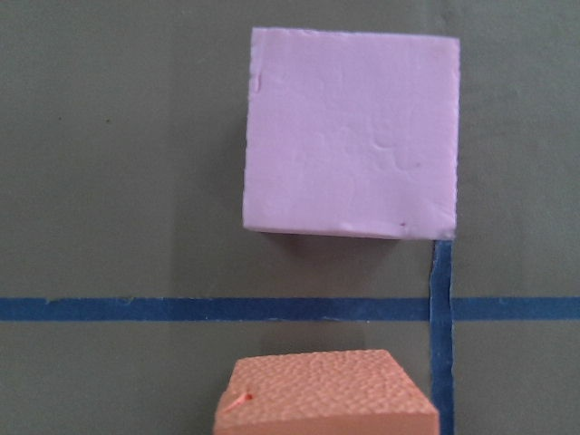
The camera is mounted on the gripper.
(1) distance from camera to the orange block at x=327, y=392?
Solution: 124 millimetres
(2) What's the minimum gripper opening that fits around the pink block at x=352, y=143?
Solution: 62 millimetres
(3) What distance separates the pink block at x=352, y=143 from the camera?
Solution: 123 millimetres
